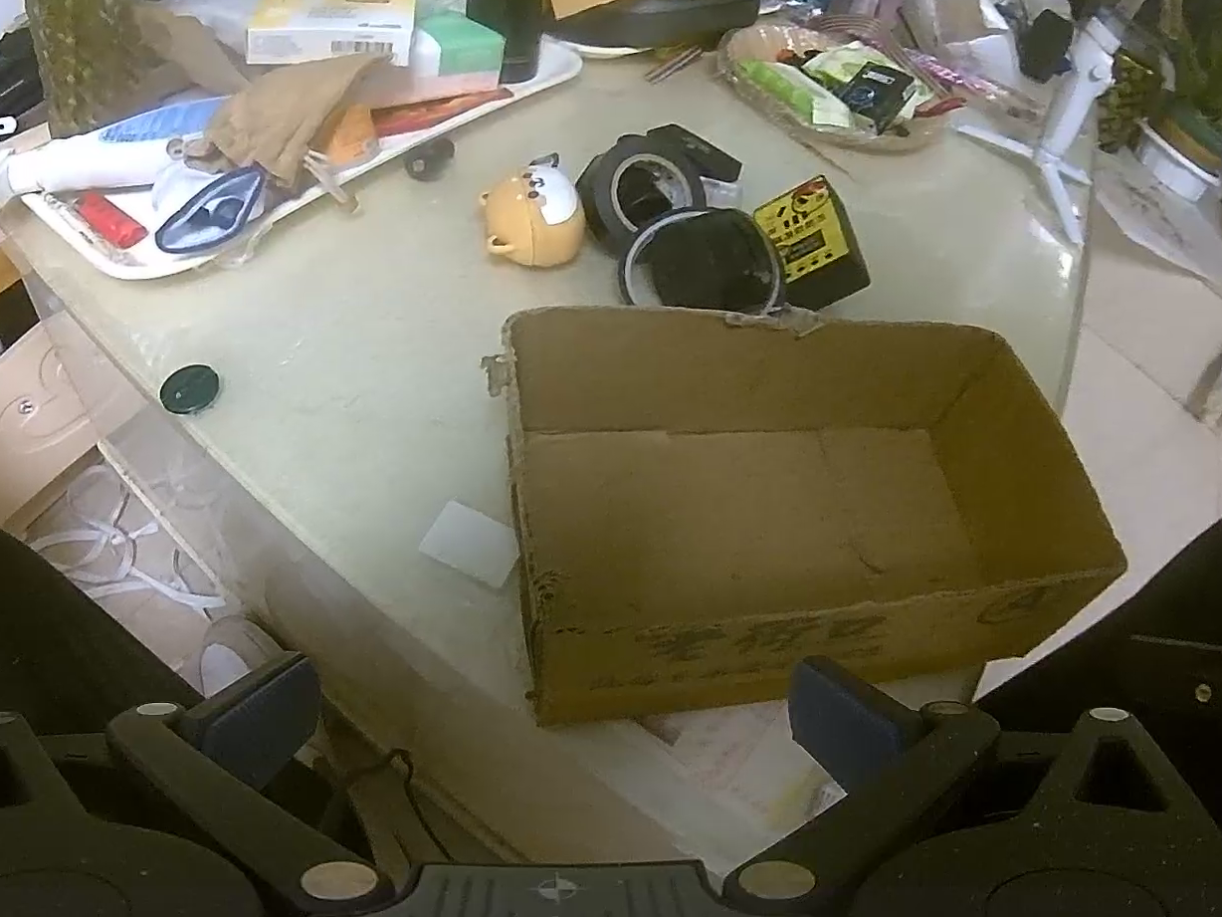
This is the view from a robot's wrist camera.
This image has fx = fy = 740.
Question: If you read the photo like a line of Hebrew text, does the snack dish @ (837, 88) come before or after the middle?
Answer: before

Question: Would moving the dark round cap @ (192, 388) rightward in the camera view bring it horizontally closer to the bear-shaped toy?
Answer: yes

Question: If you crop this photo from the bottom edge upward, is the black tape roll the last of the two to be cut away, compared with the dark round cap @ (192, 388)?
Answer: yes

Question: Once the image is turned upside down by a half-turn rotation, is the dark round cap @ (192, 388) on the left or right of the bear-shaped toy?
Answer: right

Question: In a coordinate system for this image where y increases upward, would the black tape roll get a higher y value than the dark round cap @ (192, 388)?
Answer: yes

